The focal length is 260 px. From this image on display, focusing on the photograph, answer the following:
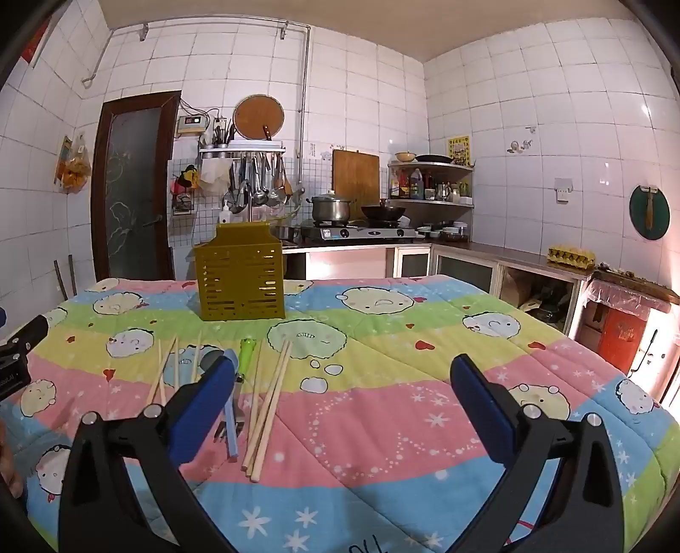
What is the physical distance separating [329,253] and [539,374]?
4.254ft

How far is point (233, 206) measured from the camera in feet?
5.204

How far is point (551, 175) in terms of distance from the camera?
1287 millimetres

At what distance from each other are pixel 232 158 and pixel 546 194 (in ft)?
7.106

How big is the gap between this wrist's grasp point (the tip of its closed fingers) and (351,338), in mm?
245

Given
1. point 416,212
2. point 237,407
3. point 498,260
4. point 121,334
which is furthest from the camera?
point 416,212

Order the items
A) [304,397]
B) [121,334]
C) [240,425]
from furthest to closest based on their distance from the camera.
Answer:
1. [121,334]
2. [304,397]
3. [240,425]

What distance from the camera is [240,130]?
150.1 centimetres

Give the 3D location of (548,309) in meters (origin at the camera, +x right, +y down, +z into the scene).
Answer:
(1.141, 0.166, 1.105)

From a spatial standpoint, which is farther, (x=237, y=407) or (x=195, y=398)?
(x=237, y=407)

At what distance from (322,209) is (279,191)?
0.374m

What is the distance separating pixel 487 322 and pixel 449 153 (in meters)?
2.253

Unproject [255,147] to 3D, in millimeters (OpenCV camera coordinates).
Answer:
(-579, -888, 1547)

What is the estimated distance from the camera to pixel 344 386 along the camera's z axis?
260 millimetres

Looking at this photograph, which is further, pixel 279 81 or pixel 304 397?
pixel 279 81

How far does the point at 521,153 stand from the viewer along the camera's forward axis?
146.3 cm

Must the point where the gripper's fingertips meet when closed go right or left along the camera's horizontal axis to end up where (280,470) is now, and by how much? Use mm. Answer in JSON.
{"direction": "left", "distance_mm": 46}

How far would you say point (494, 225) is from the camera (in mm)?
1810

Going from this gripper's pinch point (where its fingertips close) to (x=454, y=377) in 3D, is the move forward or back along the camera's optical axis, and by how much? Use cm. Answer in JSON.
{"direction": "back", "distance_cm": 3.0}

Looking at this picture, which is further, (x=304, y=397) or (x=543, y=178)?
(x=543, y=178)

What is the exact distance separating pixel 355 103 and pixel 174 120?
1.440 m

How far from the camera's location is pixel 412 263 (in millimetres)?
1708

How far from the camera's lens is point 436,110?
6.863 ft

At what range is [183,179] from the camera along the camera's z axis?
4.160 ft

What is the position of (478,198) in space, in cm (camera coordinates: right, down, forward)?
(115.5, -67.6, 191.6)

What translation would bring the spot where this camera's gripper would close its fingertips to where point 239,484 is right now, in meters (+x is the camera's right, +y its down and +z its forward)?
(-0.072, 0.107, 0.003)

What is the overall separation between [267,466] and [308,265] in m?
1.259
